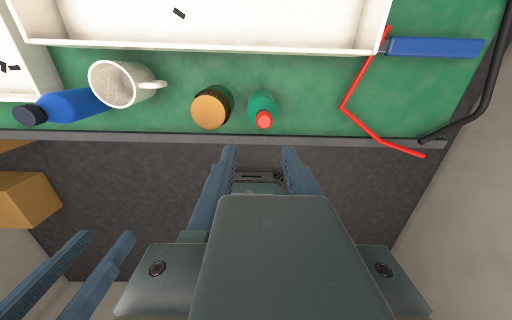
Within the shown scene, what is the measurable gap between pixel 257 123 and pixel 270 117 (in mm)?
23

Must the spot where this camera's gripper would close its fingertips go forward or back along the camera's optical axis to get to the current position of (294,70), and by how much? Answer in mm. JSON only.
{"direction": "forward", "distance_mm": 228}

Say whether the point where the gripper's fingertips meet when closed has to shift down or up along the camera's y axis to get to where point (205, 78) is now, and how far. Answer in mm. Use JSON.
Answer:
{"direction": "up", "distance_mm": 174}

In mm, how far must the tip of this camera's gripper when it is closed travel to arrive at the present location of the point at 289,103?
300

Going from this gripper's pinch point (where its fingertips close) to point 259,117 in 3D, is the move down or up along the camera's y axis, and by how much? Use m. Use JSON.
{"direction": "up", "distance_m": 0.061}

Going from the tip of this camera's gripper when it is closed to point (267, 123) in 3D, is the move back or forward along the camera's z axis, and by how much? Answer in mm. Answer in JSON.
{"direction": "forward", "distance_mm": 122}

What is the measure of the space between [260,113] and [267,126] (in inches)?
0.92

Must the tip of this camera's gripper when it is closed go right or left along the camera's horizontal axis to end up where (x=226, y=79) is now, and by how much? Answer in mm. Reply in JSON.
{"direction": "left", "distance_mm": 69}

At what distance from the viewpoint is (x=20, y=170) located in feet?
4.485

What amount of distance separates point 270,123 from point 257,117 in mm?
23

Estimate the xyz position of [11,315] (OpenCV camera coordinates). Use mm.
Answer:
(-195, 124, 145)

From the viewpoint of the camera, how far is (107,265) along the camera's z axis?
17.5cm

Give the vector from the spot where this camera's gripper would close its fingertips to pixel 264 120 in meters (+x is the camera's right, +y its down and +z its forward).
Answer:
(0.011, -0.057, 0.120)

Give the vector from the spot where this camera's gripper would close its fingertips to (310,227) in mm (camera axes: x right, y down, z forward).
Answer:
(9, 21, -128)

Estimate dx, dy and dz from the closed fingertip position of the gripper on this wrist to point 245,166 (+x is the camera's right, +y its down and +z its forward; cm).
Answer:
(-8.2, 5.5, 120.4)

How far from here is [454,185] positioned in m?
1.284

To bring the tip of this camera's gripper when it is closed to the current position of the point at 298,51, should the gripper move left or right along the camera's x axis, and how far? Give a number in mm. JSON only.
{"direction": "right", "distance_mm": 68}

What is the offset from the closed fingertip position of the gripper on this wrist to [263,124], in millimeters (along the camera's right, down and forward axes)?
(9, -51, 123)

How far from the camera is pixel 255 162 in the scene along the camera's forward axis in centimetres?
135.8

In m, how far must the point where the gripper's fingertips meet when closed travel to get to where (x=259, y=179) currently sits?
1.082
